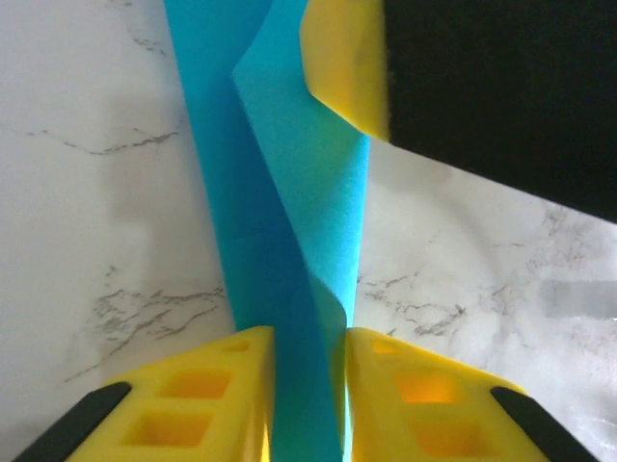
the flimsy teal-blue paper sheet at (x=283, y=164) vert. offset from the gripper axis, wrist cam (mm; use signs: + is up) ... +39
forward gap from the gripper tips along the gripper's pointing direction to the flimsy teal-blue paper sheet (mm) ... 26
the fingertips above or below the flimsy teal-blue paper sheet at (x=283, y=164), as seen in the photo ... below
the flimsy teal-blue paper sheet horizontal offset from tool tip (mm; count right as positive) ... -8
